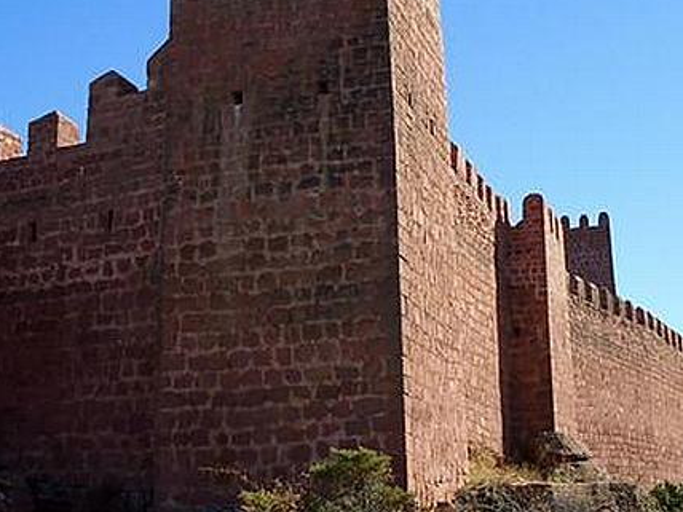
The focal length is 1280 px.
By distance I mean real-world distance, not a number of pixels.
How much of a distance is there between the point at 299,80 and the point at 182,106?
147 cm

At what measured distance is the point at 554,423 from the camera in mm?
19569

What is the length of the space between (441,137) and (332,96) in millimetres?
2425

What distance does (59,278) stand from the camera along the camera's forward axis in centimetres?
1647

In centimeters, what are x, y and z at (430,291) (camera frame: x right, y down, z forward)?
(103, 41, 1509)

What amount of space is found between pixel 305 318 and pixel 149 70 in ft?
14.2

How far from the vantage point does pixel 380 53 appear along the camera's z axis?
569 inches

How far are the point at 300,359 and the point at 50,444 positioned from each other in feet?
13.2

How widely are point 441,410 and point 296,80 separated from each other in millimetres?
4151

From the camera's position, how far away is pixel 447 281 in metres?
16.1

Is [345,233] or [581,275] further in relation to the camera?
[581,275]

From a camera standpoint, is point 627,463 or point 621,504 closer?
point 621,504

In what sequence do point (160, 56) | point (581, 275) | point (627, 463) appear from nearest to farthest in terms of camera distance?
point (160, 56), point (627, 463), point (581, 275)

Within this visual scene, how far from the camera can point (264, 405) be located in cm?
1378

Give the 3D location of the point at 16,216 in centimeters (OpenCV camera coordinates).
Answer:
(-440, -54, 1708)

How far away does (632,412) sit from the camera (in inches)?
998

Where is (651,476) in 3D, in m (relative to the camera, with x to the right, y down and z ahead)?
(6.08, 4.33, 25.95)

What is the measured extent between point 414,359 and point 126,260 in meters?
4.09

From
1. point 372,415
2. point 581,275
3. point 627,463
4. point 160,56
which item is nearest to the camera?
point 372,415

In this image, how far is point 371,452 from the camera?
41.0 ft

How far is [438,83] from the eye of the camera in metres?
16.6

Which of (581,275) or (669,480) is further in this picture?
(581,275)

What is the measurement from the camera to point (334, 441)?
13.4 m
